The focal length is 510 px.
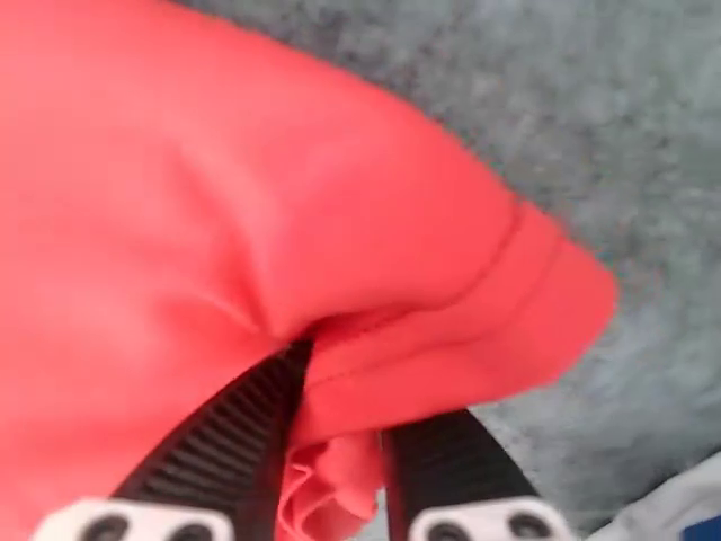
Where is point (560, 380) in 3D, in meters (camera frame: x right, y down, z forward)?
(0.045, 0.026, 0.123)

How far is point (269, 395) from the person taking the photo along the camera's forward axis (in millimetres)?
106

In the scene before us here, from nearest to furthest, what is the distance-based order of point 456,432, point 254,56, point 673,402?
point 254,56, point 456,432, point 673,402

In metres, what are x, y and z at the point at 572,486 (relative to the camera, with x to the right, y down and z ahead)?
(0.059, 0.063, 0.149)

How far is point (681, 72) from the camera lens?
3.14 inches

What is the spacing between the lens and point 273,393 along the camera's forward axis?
4.21 inches

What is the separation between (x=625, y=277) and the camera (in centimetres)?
10.4

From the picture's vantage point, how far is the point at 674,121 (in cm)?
8.4

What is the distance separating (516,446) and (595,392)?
2.8cm

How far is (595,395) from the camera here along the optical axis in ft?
0.41

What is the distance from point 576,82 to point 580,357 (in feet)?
0.21

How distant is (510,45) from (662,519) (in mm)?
133

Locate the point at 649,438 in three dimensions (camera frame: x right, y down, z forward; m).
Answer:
(0.073, 0.044, 0.134)

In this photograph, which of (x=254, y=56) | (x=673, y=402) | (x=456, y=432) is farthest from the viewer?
(x=673, y=402)

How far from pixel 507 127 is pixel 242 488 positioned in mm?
75

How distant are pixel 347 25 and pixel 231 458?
0.245 ft

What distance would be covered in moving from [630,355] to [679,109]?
57 mm

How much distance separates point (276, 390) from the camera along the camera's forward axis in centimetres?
10.8

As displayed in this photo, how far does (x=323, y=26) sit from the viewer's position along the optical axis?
79 mm

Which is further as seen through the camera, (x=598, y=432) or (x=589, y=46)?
(x=598, y=432)

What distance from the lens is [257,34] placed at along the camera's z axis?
0.08 metres

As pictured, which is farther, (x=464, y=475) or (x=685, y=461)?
(x=685, y=461)
